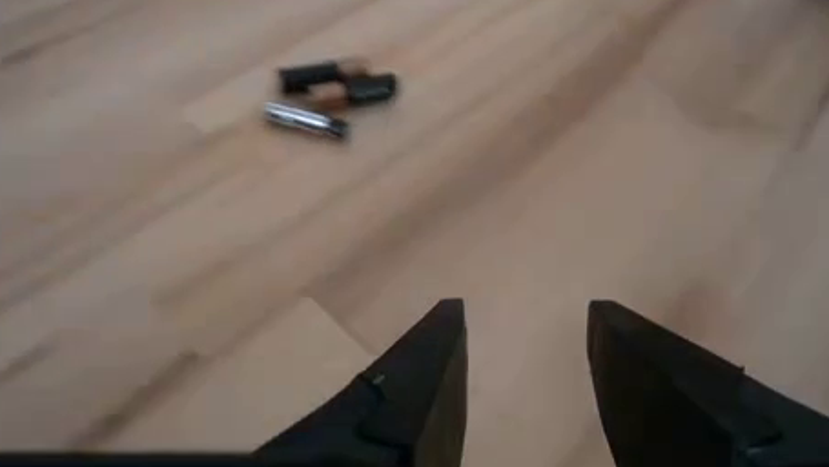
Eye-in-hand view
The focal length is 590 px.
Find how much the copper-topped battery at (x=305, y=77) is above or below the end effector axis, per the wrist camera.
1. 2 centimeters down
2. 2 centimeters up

2.

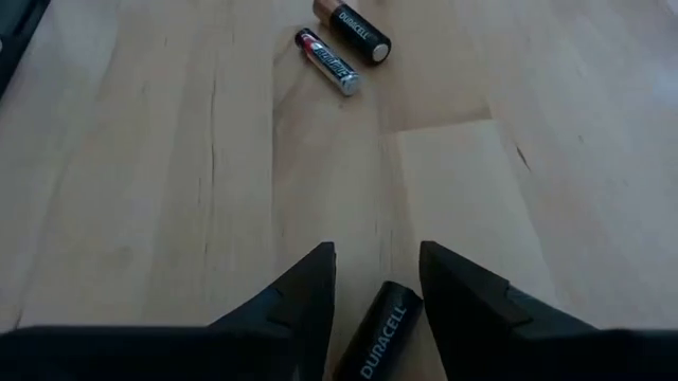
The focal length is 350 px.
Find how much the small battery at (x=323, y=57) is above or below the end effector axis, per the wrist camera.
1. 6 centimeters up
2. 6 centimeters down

1.

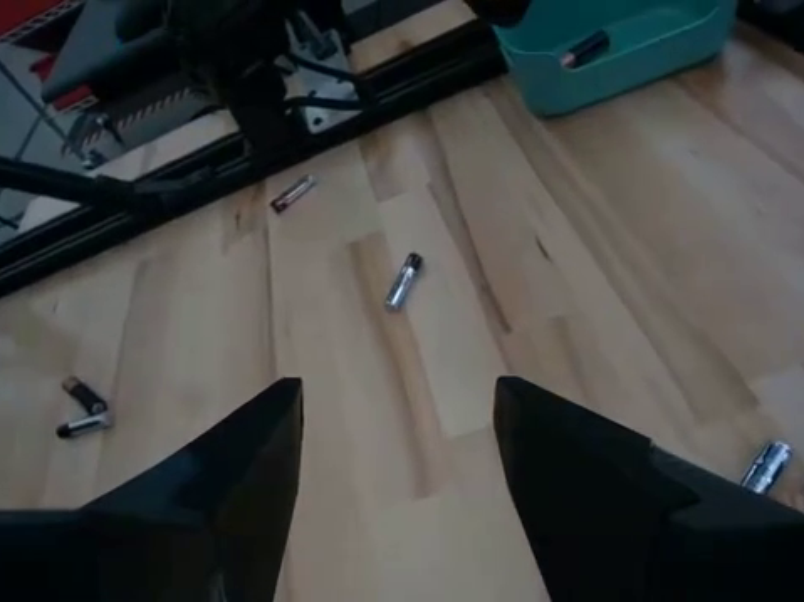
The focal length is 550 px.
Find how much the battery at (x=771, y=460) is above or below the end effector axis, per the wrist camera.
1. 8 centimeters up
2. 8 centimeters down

2.

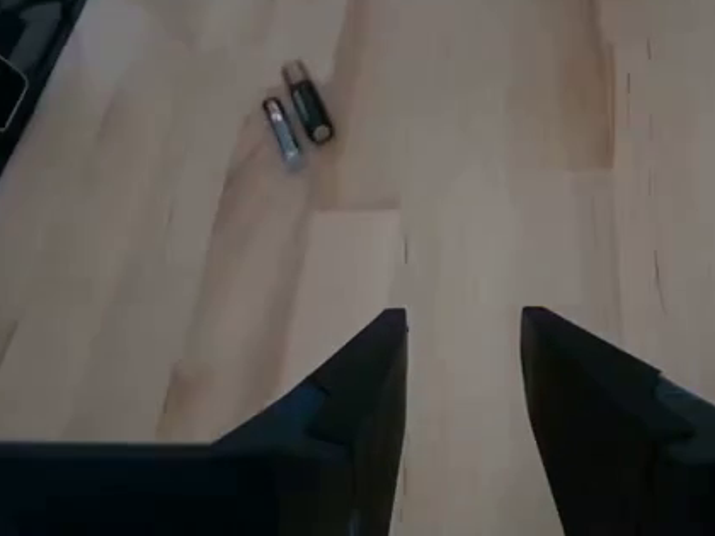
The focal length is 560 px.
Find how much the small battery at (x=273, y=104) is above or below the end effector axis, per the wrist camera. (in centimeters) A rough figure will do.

2 centimeters up

